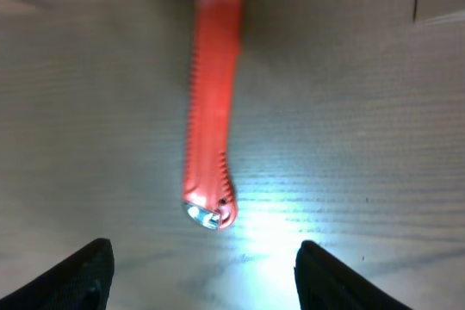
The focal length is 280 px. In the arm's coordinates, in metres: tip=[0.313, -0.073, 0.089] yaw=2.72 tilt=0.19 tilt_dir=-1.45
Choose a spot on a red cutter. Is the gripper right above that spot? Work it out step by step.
Red cutter: pixel (209, 193)
Going straight down, the gripper lands at: (216, 163)
Gap right in the image ≈ -0.004 m
Gap up in the image ≈ -0.023 m
Image right, in the arm's axes = (cos(yaw), sin(yaw)) = (cos(2.72), sin(2.72)) = (-0.912, 0.409)
Image up, in the arm's axes = (-sin(yaw), cos(yaw)) = (-0.409, -0.912)
Move = gap right × image right + gap up × image up = -0.004 × (-0.912, 0.409) + (-0.023) × (-0.409, -0.912) = (0.013, 0.019) m
New position = tip + move = (0.313, -0.073) + (0.013, 0.019) = (0.326, -0.054) m
Length of the move = √(0.013² + 0.019²) = 0.023 m
Lined up (within 0.02 m)? 0.023 ≥ 0.02, so no
